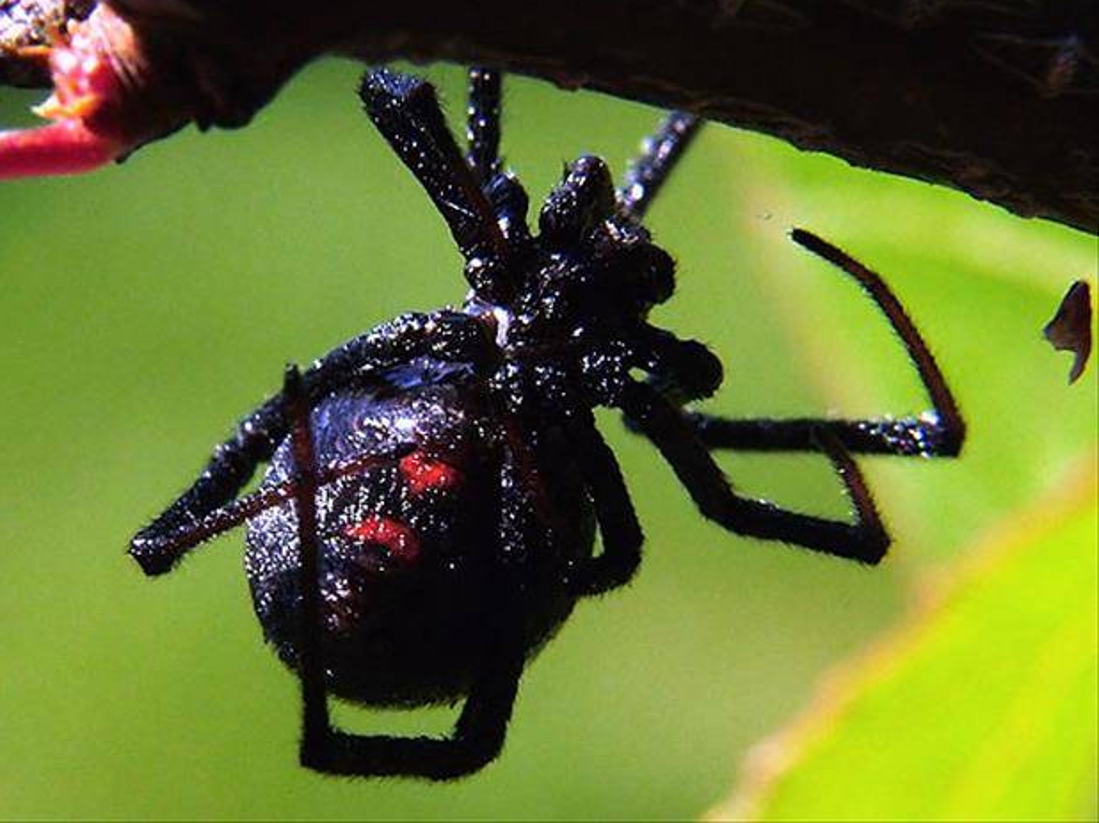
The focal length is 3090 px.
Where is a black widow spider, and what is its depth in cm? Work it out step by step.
Position in the image: (493, 447)
Endpoints: (272, 639), (806, 233)
Size in pixels = sqrt((806 - 272)^2 + (639 - 233)^2) = 671 px
Physical size: about 1.5 cm
Distance = focal length * physical size / size in pixels = 3090 * 1.5 / 671 = 6.9 cm
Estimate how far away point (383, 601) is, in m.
0.069
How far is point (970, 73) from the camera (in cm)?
4.6
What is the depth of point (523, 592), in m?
0.070
